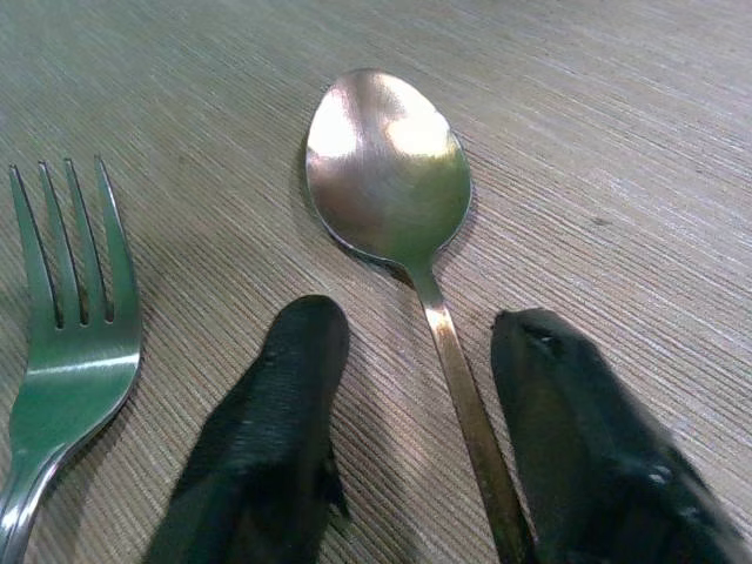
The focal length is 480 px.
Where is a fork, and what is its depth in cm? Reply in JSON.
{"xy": [72, 341], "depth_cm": 11.3}
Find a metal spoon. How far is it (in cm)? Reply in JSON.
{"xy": [388, 163], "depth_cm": 12.6}
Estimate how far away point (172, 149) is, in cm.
14.9
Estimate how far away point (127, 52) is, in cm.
17.8
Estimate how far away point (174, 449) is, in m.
0.10
